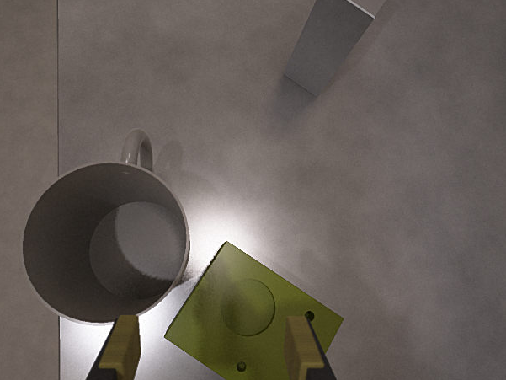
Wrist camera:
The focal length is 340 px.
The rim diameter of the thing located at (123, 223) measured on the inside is 3 in.
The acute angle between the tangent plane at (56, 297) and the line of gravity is 0°.
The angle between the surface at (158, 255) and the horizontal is 0°.
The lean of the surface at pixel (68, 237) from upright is 1°.
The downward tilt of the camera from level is 74°.
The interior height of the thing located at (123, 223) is 4 in.
